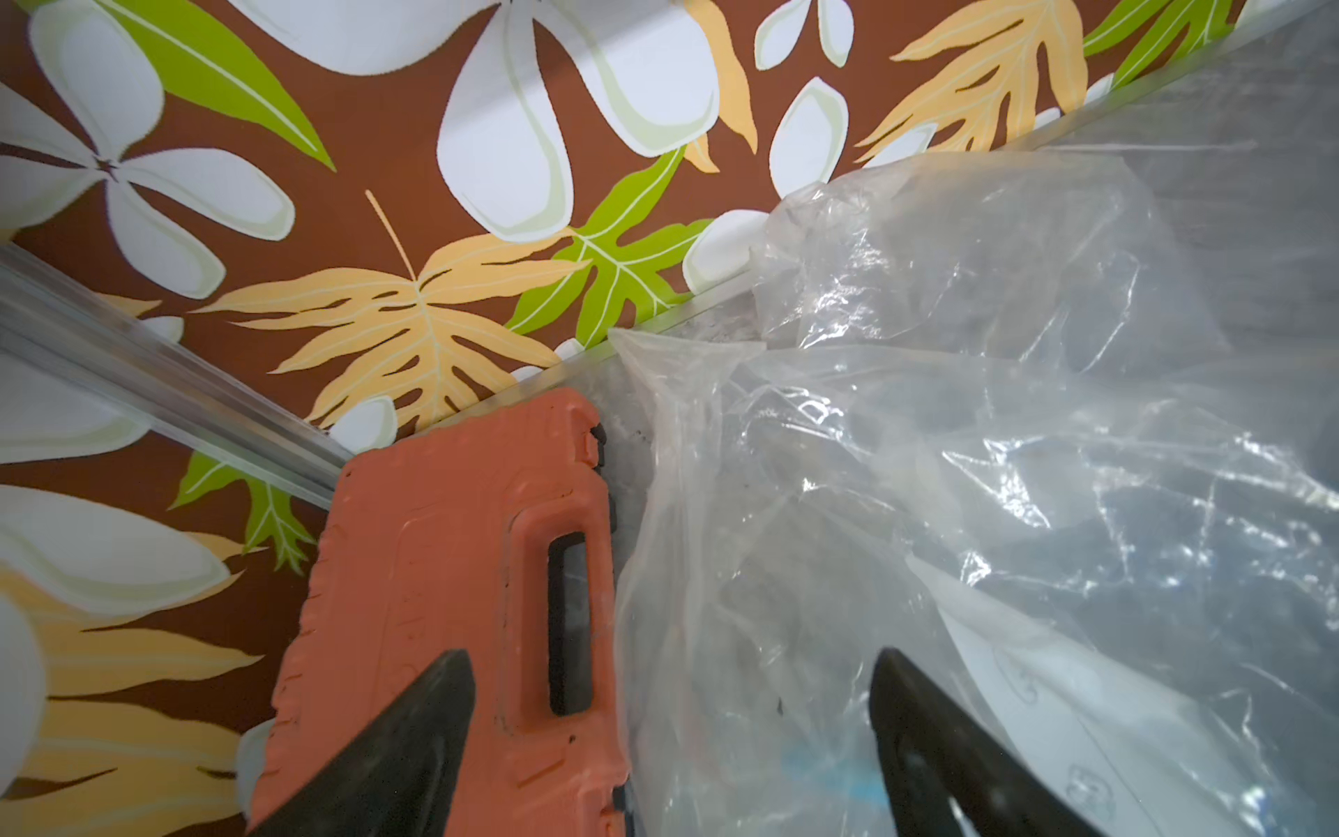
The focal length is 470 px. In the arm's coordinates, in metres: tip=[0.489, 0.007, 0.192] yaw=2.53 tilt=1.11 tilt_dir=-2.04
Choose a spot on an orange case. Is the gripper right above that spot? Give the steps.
Orange case: pixel (434, 544)
Spot straight below the gripper: (750, 726)
Gap right in the picture ≈ -0.176 m
Gap up in the picture ≈ 0.089 m
Picture right, in the arm's axes = (cos(yaw), sin(yaw)) = (cos(2.53), sin(2.53)) = (-0.819, 0.574)
Picture up, in the arm's axes = (-sin(yaw), cos(yaw)) = (-0.574, -0.819)
Move = gap right × picture right + gap up × picture up = -0.176 × (-0.819, 0.574) + 0.089 × (-0.574, -0.819) = (0.093, -0.174) m
Target = tip + move = (0.489, 0.007) + (0.093, -0.174) = (0.582, -0.167) m
Distance to move = √(0.093² + (-0.174)²) = 0.197 m
Lined up (within 0.02 m)? 0.197 ≥ 0.02, so no
